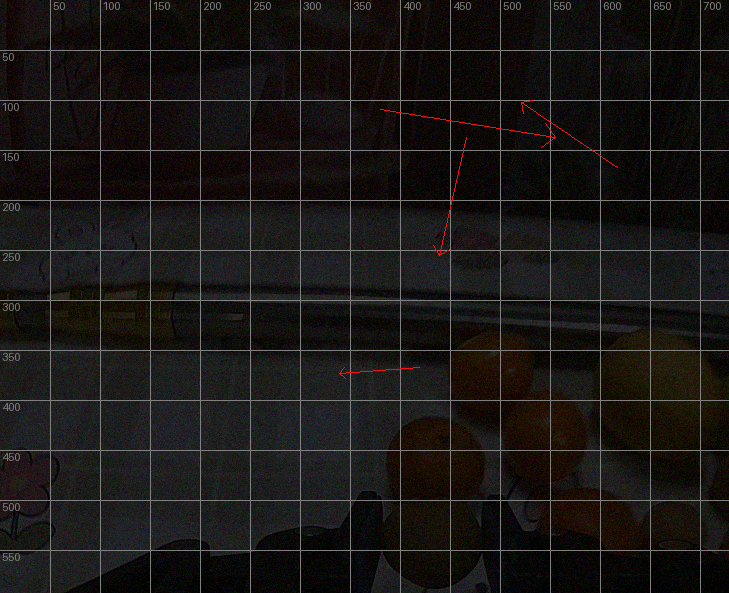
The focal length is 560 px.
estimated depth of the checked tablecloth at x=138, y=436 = 220 millimetres
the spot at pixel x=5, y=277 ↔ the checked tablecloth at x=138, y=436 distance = 186 millimetres
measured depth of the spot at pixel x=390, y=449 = 198 millimetres
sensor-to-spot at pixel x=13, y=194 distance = 502 millimetres
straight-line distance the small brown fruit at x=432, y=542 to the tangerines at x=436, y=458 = 67 millimetres
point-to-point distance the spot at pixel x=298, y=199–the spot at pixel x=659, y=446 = 429 millimetres
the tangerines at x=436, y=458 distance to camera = 189 millimetres
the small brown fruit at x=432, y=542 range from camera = 122 millimetres
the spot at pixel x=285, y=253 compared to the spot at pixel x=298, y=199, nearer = the spot at pixel x=285, y=253
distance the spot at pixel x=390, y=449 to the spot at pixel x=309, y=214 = 216 millimetres
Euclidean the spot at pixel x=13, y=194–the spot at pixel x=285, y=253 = 371 millimetres
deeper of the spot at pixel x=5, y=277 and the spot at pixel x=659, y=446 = the spot at pixel x=5, y=277
